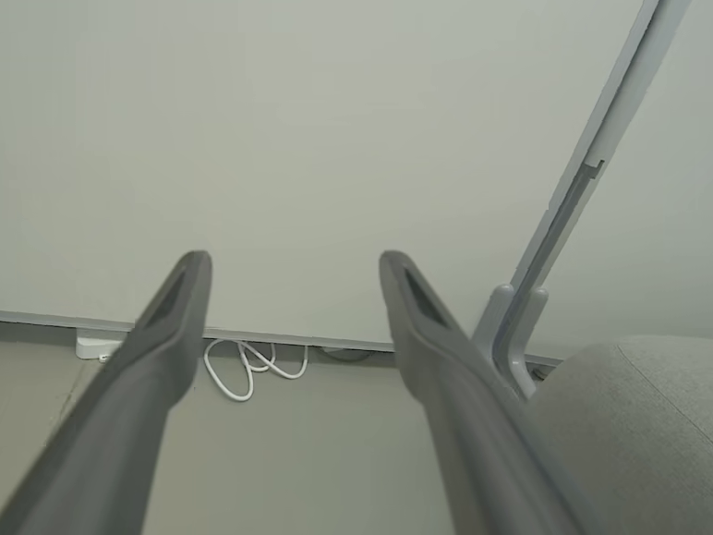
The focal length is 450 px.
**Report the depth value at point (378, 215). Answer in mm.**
752 millimetres

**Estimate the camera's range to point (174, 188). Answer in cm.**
64.7 centimetres

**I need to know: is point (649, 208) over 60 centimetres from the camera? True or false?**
true

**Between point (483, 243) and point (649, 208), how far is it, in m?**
0.326 metres

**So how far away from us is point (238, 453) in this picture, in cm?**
69.4 centimetres

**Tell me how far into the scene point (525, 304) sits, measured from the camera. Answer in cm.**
92.9 centimetres

